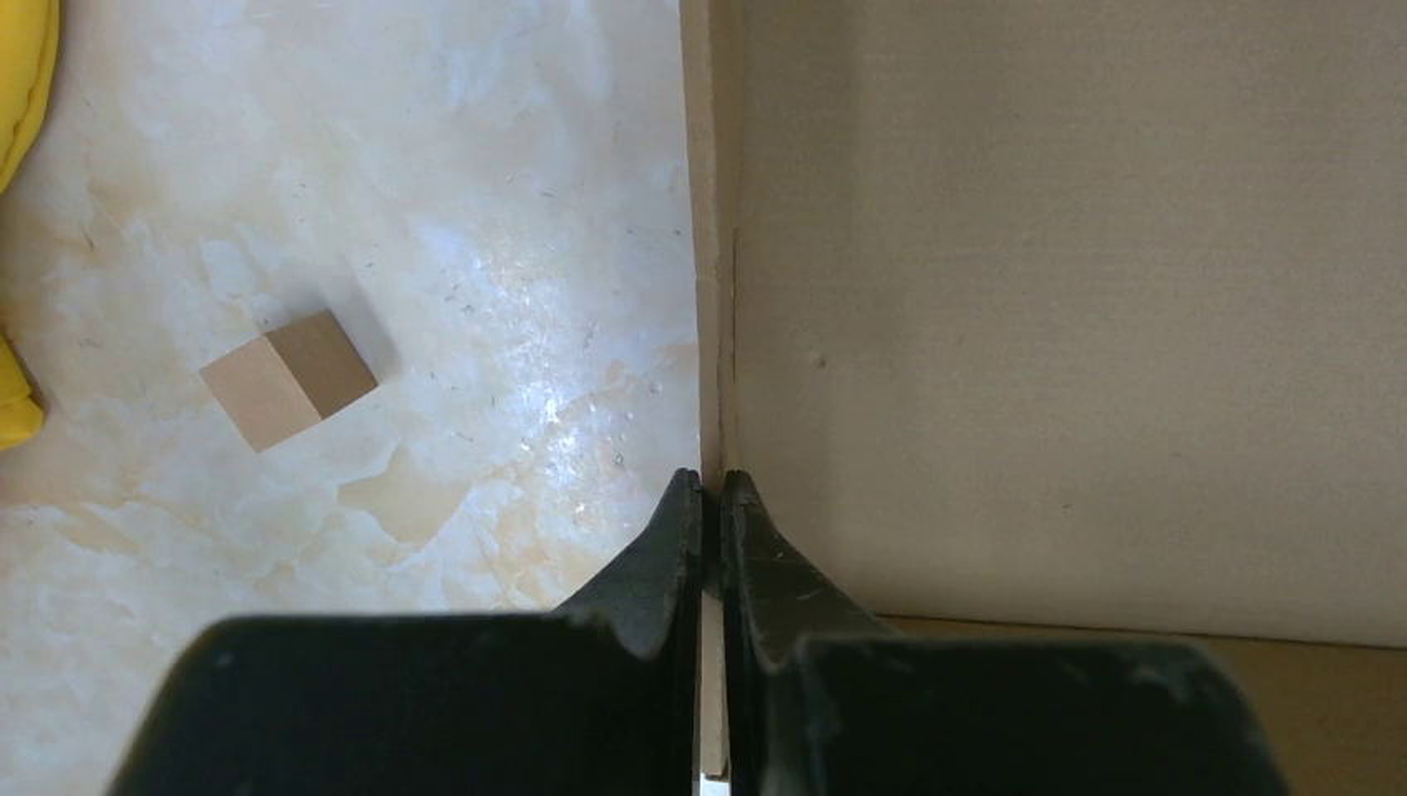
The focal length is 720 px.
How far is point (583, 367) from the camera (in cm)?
19.2
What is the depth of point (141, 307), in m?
0.201
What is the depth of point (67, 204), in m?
0.193
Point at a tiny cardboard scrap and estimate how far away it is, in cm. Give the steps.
Position in the image: (296, 373)
Edge pixels: (265, 335), (313, 424)
Size in the image = √((313 − 265)² + (424 − 335)²) = 101 px
Physical size ≈ 2.4 cm
Distance from the camera = focal length × physical size / size in the image = 720 × 2.4 / 101 = 17.1 cm
